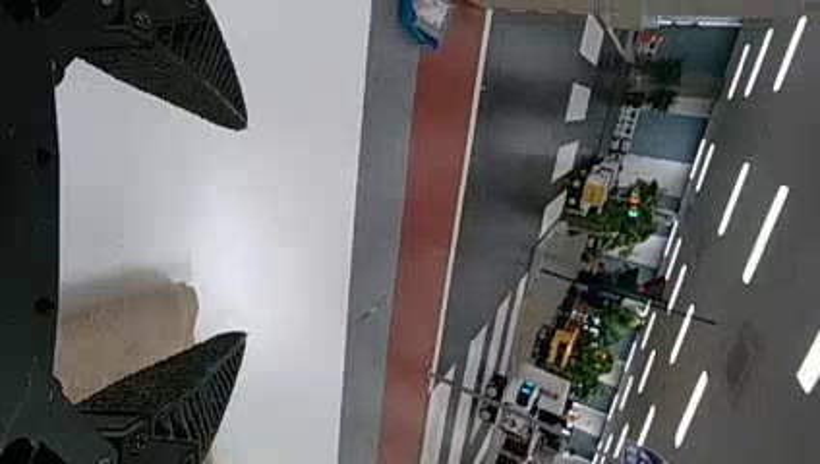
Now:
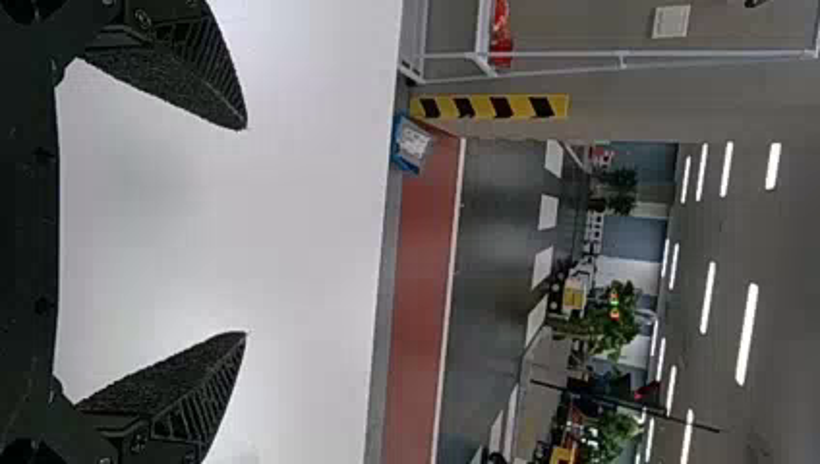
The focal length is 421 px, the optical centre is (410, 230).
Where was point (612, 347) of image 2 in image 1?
[625, 244]
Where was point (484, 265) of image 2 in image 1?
[502, 156]
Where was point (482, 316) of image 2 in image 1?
[497, 205]
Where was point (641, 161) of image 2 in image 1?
[692, 50]
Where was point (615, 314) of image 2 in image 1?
[634, 212]
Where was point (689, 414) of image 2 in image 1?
[690, 308]
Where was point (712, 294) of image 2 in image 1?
[738, 197]
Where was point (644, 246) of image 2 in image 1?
[678, 146]
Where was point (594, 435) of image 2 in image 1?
[596, 324]
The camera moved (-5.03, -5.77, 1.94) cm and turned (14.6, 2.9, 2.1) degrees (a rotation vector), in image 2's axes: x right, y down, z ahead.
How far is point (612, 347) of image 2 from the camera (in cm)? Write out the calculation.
Same point in image 1: (625, 244)
Lens distortion: small
Without the rotation = (625, 244) rotated by (-14.6, -2.9, -2.1) degrees = (609, 345)
Parallax in x = 609 − 612 = -3 px, too small to triangulate
Estimated depth ≈ 835.2 cm
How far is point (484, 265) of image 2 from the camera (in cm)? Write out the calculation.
Same point in image 1: (502, 156)
Lens distortion: small
Without the rotation = (502, 156) rotated by (-14.6, -2.9, -2.1) degrees = (478, 261)
Parallax in x = 478 − 484 = -6 px, too small to triangulate
Estimated depth ≈ 407.2 cm
